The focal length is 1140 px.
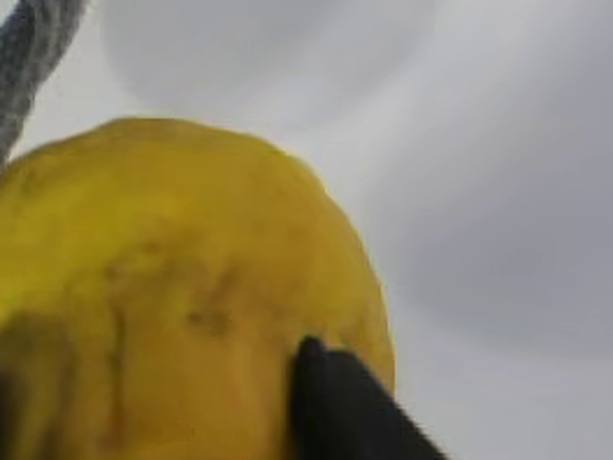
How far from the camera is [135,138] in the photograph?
134 millimetres

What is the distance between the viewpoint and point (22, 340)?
0.363 ft

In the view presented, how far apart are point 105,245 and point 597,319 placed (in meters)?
0.180

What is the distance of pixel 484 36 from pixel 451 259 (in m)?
0.050

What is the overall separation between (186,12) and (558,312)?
10.8 cm

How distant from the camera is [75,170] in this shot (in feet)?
0.419

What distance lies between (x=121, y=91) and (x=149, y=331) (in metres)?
0.148

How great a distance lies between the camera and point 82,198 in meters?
0.123

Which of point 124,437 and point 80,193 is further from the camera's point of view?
point 80,193

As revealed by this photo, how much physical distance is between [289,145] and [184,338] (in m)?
0.150

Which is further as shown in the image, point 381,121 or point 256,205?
point 381,121

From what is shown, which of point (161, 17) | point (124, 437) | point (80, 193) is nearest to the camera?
point (124, 437)

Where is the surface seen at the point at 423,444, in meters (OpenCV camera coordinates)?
(0.010, 0.018, 0.099)

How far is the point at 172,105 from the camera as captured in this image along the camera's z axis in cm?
25.0

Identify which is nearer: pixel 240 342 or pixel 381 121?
pixel 240 342

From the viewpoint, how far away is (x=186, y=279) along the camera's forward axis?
0.114 meters

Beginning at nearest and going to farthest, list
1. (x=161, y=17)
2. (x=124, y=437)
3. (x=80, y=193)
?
(x=124, y=437)
(x=80, y=193)
(x=161, y=17)

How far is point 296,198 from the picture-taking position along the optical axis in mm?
137

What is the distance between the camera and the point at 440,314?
266 millimetres

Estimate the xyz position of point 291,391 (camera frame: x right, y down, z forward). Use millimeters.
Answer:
(-2, 16, 113)

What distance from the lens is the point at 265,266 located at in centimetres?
12.3

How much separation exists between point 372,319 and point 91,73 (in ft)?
0.415

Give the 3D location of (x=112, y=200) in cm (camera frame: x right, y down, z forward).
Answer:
(-2.1, -0.3, 12.2)
